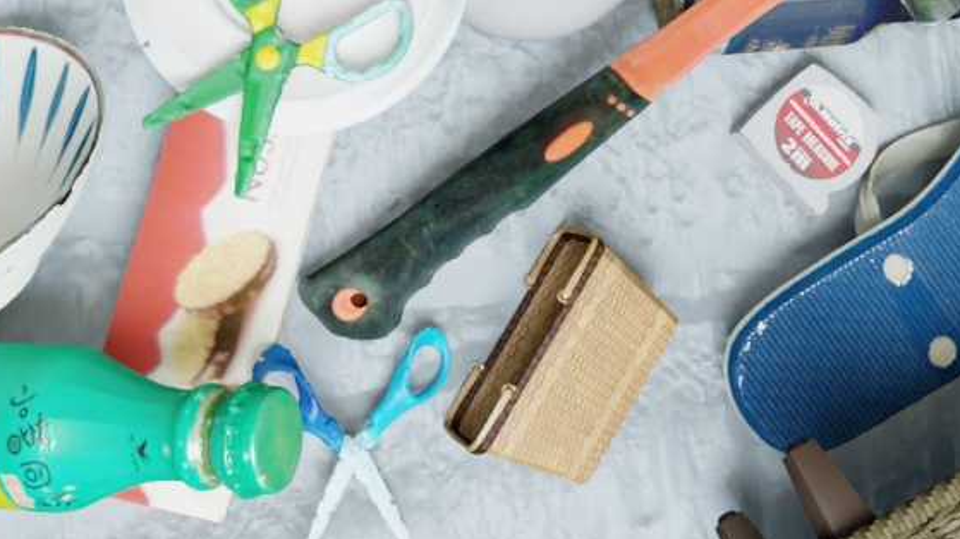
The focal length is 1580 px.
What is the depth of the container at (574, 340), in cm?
74.3
